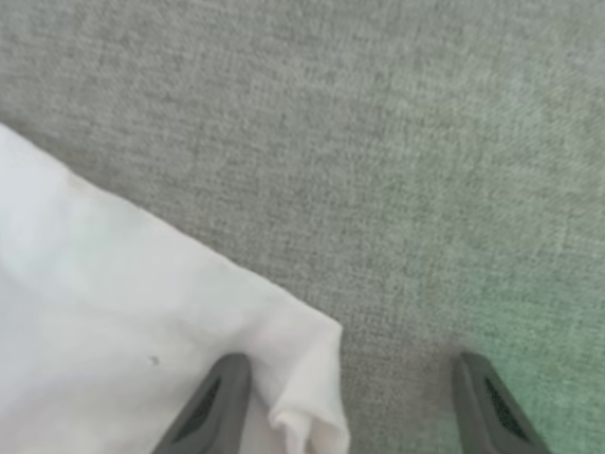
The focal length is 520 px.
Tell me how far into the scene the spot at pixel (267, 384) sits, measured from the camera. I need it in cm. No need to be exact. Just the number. 10
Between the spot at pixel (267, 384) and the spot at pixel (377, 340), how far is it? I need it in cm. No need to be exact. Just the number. 3
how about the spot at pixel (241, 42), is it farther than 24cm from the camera nope
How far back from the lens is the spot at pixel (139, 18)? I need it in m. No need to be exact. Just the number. 0.12
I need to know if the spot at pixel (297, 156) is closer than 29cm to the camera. yep
